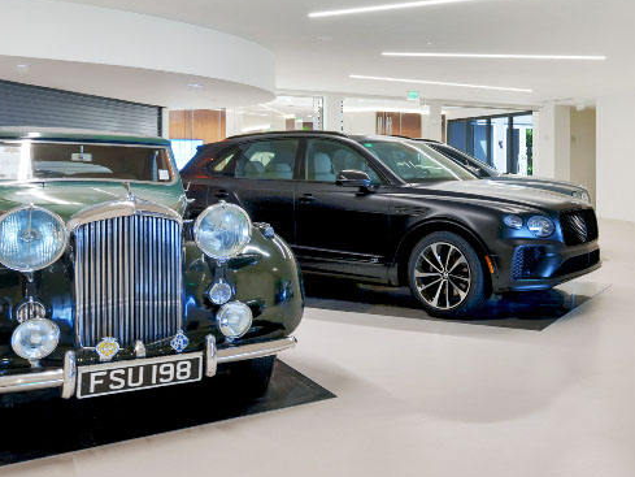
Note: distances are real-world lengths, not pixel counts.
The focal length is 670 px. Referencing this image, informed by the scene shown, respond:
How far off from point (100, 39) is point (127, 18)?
35 centimetres

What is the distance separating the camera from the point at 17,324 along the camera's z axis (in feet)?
9.66

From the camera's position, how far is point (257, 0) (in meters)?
6.62

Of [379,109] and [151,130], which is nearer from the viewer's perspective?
[151,130]

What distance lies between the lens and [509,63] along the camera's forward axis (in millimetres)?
9845

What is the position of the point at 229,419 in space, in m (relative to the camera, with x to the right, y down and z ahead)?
(-0.35, 0.79, 3.34)

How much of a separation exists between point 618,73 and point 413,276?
7.28 meters

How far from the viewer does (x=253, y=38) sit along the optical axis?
8.66 meters

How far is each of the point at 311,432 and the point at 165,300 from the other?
0.84 m

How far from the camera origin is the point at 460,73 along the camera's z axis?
11.2 m

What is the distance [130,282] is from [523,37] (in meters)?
6.04

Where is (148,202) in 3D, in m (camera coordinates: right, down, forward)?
(-0.69, -0.18, 3.26)

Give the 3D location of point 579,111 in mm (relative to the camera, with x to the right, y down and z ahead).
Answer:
(7010, -3407, 16906)

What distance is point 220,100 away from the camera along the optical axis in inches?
427

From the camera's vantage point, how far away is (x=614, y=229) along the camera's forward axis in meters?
11.6

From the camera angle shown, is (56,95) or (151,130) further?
(151,130)

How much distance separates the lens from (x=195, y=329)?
3239 mm

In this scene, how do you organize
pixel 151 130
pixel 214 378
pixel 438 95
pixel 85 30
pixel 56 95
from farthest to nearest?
pixel 438 95 > pixel 151 130 > pixel 56 95 > pixel 85 30 > pixel 214 378

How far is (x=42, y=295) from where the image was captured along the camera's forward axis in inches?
119

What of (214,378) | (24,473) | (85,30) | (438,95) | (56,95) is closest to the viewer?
(24,473)

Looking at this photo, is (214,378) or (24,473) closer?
(24,473)

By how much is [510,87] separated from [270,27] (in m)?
6.95

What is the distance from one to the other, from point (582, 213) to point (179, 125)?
14.0m
